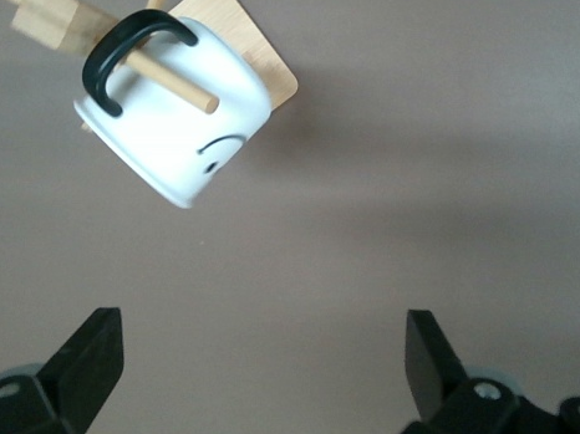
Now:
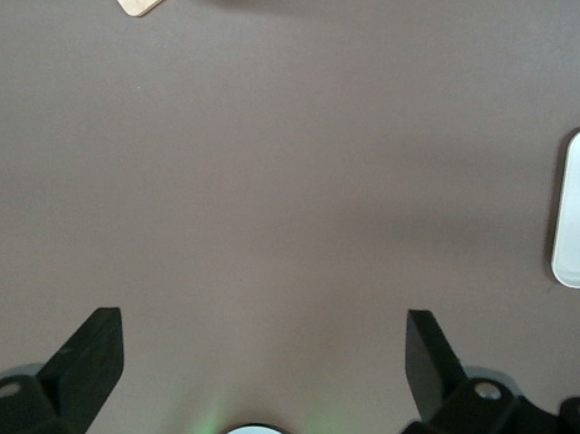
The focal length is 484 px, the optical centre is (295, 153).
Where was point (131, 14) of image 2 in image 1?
hidden
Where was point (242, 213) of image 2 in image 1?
[328, 374]
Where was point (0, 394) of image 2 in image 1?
on the gripper
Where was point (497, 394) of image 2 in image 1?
on the gripper
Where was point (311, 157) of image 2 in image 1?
[403, 307]
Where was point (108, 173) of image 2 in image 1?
[174, 339]
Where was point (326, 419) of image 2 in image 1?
out of view
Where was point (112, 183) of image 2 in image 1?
[179, 350]
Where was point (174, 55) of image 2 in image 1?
[243, 206]
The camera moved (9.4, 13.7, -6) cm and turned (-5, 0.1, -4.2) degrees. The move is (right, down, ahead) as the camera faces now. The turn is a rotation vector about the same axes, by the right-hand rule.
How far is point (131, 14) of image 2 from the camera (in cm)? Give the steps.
In image 1: hidden, so can't triangulate
Estimated depth ~ 62.0 cm
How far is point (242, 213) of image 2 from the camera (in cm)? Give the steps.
In image 1: (328, 374)
Lens distortion: small
Without the rotation = (328, 374) rotated by (5, -0.1, 4.2) degrees = (312, 327)
Shift in y = 327 - 213 = 114 px
Pixels from centre = 327 - 153 = 174 px
Depth = (focal length * move down - pixels from centre * move ahead) / shift = (484 * 13.7 - 174 * (-6)) / 114 = (6630.8 - (-1044)) / 114 = 7674.8 / 114 = 67.3 cm
